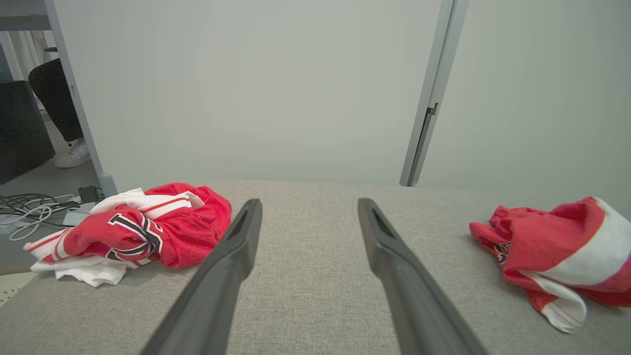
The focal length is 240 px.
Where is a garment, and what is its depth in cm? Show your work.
Position in the image: (559, 248)
Opposite edges: (549, 212), (560, 330)
Span in pixels = sqrt((560 - 549)^2 + (330 - 212)^2) = 119 px
Real span ≈ 11.9 cm
Depth = focal length * real span / span in pixels = 240 * 11.9 / 119 = 24.0 cm
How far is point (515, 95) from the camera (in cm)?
68.4
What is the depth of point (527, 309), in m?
0.233
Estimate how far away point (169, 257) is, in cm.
24.1
